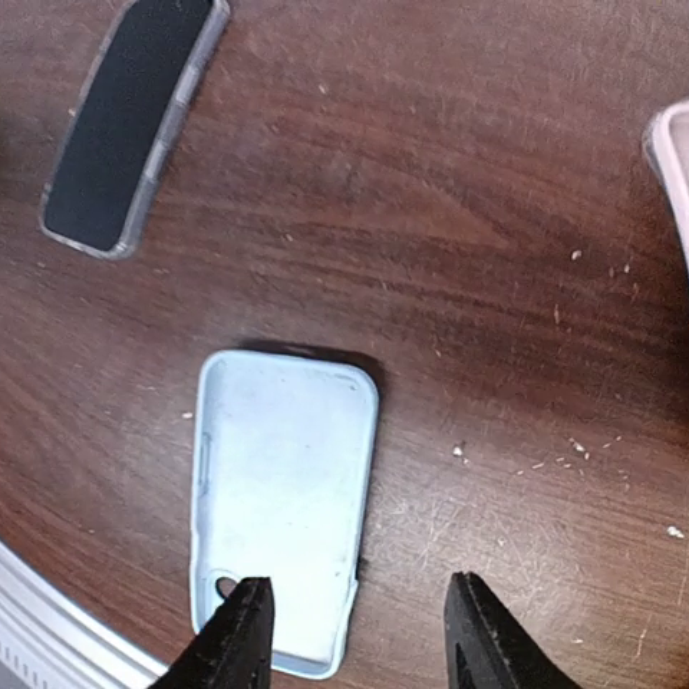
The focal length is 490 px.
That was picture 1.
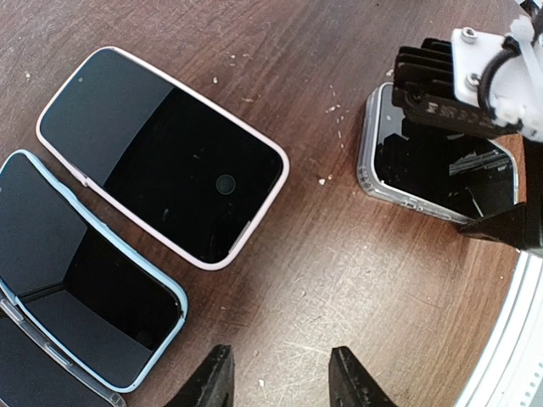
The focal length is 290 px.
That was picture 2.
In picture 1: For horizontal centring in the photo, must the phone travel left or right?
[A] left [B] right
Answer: [B] right
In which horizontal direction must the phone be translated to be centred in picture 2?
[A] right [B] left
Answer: [A] right
